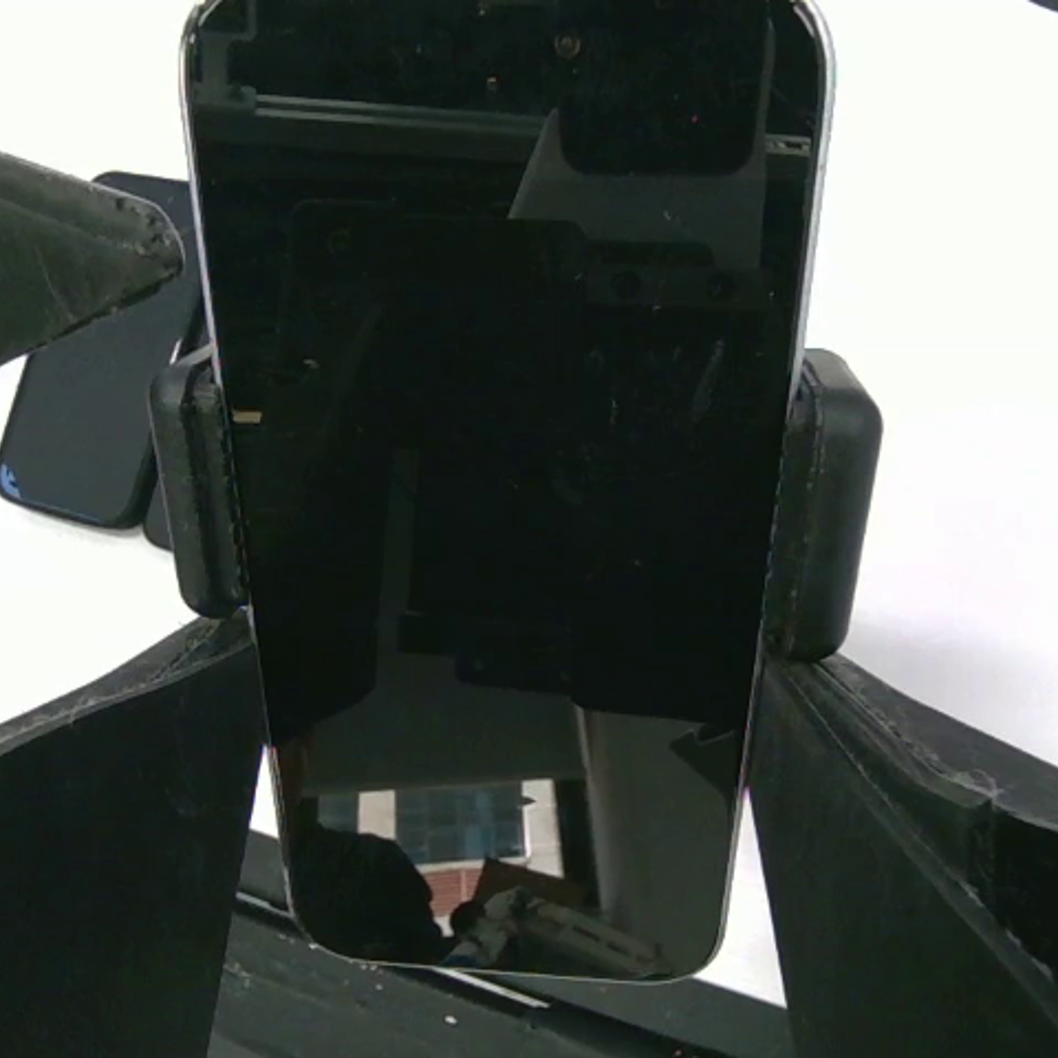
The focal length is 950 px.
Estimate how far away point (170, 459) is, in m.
0.120
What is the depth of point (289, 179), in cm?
10.7
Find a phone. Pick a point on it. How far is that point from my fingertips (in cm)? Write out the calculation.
Where the fingertips would meet: at (505, 642), depth: about 14.9 cm
Phone: at (505, 208), depth: about 10.7 cm
Ahead = object depth - fingertip depth = 10.7 - 14.9 = -4.2 cm
Right of the fingertips: about 0.1 cm
Down from the fingertips: about -5.4 cm
Distance = sqrt(ahead^2 + right^2 + down^2) = sqrt((-4.2)^2 + 0.1^2 + (-5.4)^2) = 6.8 cm
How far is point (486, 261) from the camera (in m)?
0.109
